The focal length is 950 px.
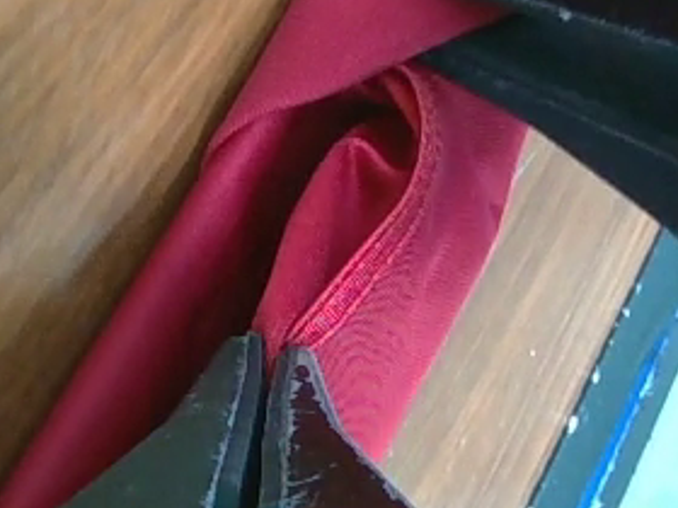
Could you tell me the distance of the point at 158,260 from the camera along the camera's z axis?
0.525ft

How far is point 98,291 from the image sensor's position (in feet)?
0.514

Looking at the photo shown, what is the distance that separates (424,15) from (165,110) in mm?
52

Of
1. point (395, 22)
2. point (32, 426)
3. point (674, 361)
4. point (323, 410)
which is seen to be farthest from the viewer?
point (674, 361)

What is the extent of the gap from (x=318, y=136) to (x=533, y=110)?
41mm

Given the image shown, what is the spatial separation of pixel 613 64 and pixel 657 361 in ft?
1.090

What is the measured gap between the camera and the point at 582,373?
39.5cm

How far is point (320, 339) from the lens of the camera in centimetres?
15.8

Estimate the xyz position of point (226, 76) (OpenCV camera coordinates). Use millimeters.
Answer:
(-20, -32, 168)

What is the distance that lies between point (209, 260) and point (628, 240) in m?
0.274

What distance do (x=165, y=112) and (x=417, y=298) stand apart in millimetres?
65

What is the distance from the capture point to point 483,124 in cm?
20.8

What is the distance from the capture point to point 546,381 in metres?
0.358

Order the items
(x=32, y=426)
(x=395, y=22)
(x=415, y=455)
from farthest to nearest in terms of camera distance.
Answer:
(x=415, y=455) > (x=395, y=22) > (x=32, y=426)

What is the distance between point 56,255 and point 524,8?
89mm

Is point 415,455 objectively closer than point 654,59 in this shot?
No

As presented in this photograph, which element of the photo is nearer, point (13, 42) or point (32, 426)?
point (13, 42)

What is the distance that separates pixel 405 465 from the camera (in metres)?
0.274

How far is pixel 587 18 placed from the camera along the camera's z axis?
15.4 cm

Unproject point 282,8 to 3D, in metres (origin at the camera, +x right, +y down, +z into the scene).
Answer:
(-0.011, -0.046, 0.174)

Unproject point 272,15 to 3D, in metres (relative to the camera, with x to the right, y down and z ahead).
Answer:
(-0.012, -0.044, 0.173)

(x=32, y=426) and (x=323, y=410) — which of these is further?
(x=32, y=426)

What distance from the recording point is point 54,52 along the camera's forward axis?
13.6 centimetres
